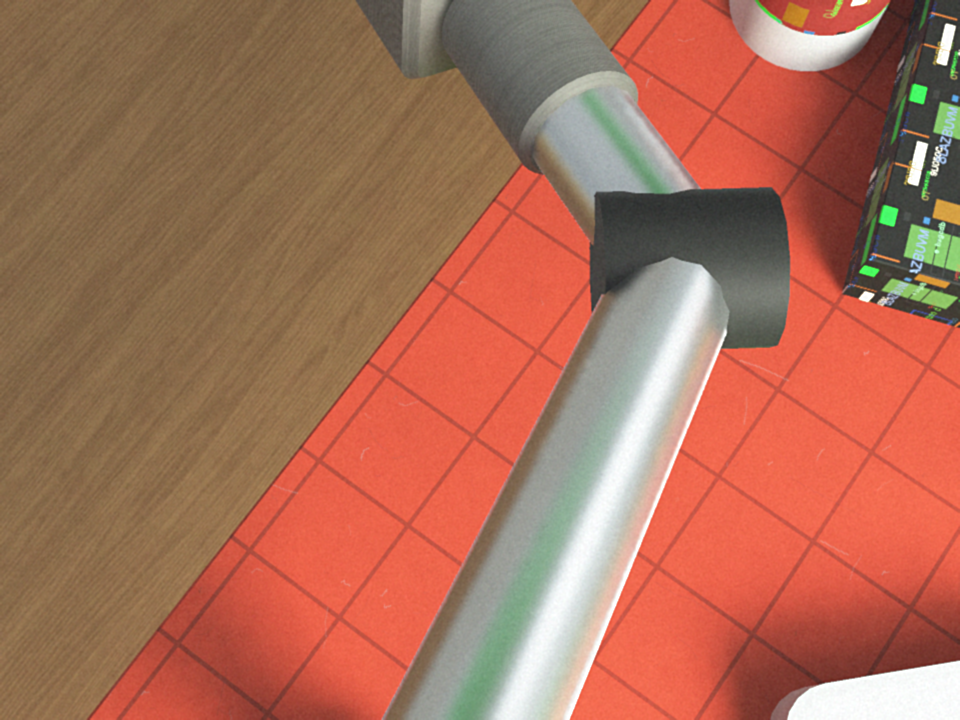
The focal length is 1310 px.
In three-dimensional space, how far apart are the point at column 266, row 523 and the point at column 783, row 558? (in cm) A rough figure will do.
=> About 27 centimetres apart.
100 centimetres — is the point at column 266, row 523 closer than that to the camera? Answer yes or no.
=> yes
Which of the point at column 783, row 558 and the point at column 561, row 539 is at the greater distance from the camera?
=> The point at column 783, row 558 is further.
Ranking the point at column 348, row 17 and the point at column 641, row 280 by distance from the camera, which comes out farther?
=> The point at column 348, row 17 lies farther out.
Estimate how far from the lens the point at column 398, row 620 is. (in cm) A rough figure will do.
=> About 68 centimetres from the camera.
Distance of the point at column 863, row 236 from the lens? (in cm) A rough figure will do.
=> It's roughly 72 centimetres from the lens.
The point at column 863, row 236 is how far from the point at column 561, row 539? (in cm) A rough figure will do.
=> 44 centimetres
